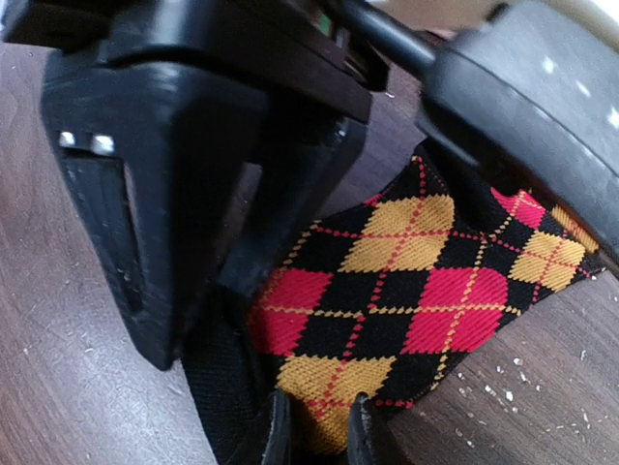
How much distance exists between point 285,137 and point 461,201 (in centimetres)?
9.3

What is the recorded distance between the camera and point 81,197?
66mm

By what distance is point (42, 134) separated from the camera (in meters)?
0.15

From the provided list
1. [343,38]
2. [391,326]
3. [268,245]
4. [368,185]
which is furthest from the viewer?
[368,185]

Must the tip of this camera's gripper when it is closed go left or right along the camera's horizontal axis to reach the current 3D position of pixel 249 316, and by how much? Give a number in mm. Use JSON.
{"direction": "left", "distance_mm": 24}

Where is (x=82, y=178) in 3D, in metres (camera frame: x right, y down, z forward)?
(-0.054, -0.012, 0.063)

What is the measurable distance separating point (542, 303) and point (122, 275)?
0.16 meters

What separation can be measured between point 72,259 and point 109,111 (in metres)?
0.11

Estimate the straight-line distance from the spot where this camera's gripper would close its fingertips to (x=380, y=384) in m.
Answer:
0.02

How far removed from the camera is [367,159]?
0.510 feet

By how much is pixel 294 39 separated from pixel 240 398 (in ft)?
0.31

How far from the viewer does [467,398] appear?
0.10m

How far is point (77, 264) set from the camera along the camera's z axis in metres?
0.11

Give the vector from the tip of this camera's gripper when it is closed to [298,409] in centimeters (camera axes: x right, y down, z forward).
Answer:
(-0.7, 0.1, 0.0)

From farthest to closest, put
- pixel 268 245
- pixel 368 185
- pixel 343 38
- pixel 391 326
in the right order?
1. pixel 368 185
2. pixel 391 326
3. pixel 268 245
4. pixel 343 38

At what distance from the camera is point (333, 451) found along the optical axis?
8.8cm

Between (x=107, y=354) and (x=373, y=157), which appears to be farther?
(x=373, y=157)

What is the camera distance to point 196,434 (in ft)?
0.29

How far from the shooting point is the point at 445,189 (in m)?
0.14

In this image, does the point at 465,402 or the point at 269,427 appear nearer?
the point at 269,427

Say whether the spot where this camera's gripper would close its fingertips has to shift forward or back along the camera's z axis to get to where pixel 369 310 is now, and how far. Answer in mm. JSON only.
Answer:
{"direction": "forward", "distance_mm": 21}

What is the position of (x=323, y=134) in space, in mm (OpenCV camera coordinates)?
(2, -24, 78)

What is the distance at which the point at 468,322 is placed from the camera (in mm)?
114

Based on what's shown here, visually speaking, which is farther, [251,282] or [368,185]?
[368,185]

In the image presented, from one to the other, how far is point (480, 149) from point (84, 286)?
13.9cm

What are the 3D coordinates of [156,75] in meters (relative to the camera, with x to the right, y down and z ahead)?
(-0.020, -0.019, 0.034)

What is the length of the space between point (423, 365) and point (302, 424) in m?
0.05
